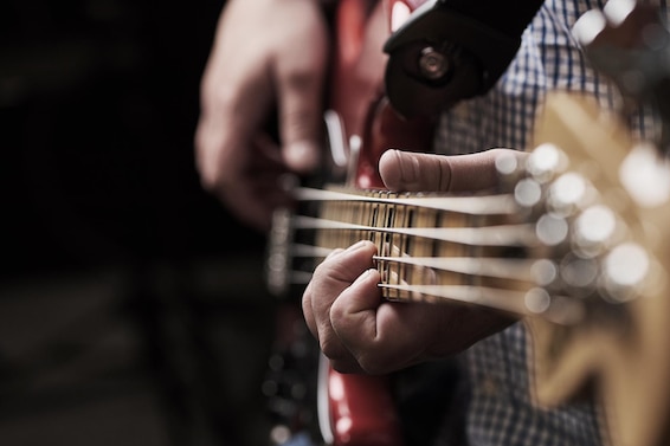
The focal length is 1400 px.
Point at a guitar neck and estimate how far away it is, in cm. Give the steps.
Location: (431, 244)
Edges: (296, 218), (533, 265)
Size in pixels = sqrt((533 - 296)^2 + (265 - 218)^2) = 242 px
Physical size ≈ 16.0 cm
Distance = focal length * physical size / size in pixels = 1400 * 16.0 / 242 = 92.6 cm
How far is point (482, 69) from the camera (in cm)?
117.4
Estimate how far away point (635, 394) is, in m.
0.788
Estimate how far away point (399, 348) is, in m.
1.020
